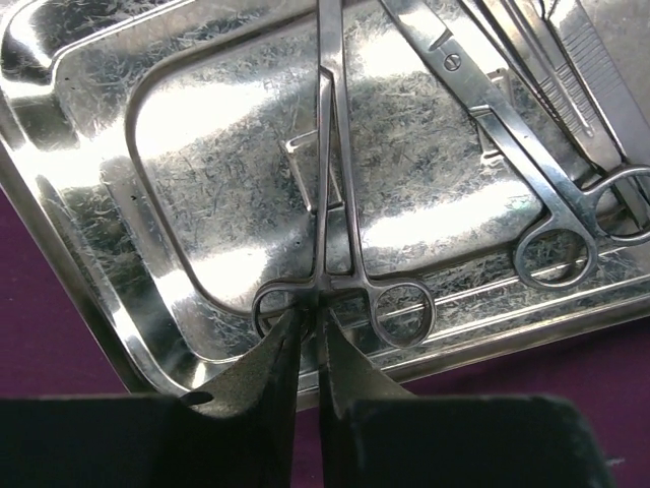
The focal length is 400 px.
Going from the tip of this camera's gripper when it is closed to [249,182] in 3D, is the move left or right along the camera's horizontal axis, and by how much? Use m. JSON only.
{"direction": "left", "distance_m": 0.019}

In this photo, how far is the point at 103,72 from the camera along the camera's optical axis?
12.1 cm

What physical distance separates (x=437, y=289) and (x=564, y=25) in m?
0.091

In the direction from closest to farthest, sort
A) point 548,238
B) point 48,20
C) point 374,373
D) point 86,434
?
point 86,434, point 374,373, point 48,20, point 548,238

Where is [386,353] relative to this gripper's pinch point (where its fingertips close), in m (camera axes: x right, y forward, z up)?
(0.029, 0.005, -0.017)

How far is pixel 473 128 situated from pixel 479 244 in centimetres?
4.0

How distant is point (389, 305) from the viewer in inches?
5.86

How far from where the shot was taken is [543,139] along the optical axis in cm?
12.7

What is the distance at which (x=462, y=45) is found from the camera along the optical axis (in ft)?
0.386

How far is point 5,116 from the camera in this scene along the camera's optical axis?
0.404 ft

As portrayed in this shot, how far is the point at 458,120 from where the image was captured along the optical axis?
0.410ft

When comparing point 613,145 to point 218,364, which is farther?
point 613,145

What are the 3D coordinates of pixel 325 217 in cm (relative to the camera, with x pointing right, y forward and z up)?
(-0.2, 13.6, 1.0)

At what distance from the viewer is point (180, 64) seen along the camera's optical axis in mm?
120

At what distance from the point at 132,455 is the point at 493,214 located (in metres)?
0.126

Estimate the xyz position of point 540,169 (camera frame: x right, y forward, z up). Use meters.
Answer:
(0.069, 0.129, 0.026)

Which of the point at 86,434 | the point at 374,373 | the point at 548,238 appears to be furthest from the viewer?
the point at 548,238

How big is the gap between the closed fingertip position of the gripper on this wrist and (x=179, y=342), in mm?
53

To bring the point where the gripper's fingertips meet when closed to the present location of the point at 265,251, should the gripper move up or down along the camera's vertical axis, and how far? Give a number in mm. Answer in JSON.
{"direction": "up", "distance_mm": 23}

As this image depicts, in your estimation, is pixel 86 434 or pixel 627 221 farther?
pixel 627 221

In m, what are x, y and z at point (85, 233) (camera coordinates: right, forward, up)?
(-0.086, 0.137, 0.005)

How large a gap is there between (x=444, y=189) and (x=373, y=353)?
63 mm

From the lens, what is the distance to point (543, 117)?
4.91 inches

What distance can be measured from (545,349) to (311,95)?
124 mm

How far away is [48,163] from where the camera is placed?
0.424ft

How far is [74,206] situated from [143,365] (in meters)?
0.064

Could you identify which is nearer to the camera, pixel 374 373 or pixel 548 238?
pixel 374 373
